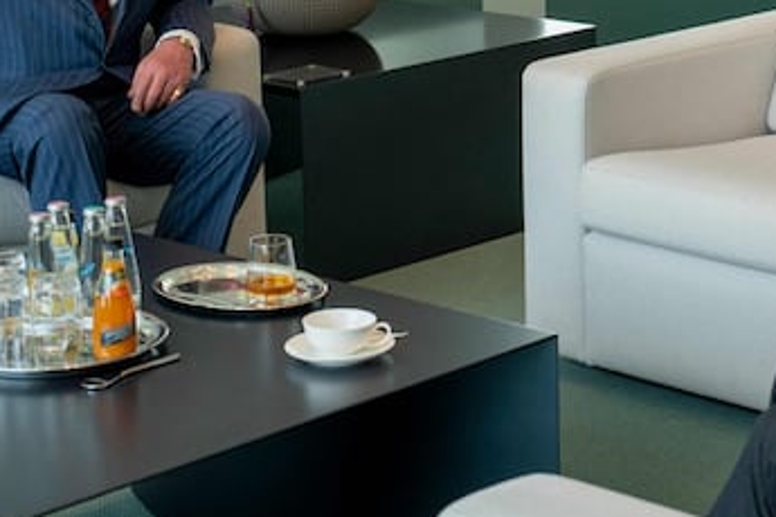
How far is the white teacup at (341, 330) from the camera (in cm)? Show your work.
Edges: (302, 334), (387, 325)
Real size ≈ 12.0 cm
Apparent size = √((387 − 302)² + (334 − 325)²) = 85 px
Focal length ≈ 2270 px
Distance from the camera = focal length × real size / apparent size = 2270 × 12.0 / 85 = 320.5 cm
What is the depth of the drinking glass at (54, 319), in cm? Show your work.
Edges: (53, 274), (47, 366)
Real size ≈ 13.1 cm
Apparent size = √((53 − 47)² + (366 − 274)²) = 92 px
Distance from the camera = focal length × real size / apparent size = 2270 × 13.1 / 92 = 323.2 cm
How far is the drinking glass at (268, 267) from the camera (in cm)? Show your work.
Edges: (271, 233), (271, 301)
Real size ≈ 10.5 cm
Apparent size = 301 − 233 = 68 px
Distance from the camera = focal length × real size / apparent size = 2270 × 10.5 / 68 = 350.5 cm
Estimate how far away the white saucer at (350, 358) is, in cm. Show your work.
Edges: (283, 349), (393, 347)
Real size ≈ 15.4 cm
Apparent size = √((393 − 283)² + (349 − 347)²) = 110 px
Distance from the camera = focal length × real size / apparent size = 2270 × 15.4 / 110 = 317.8 cm
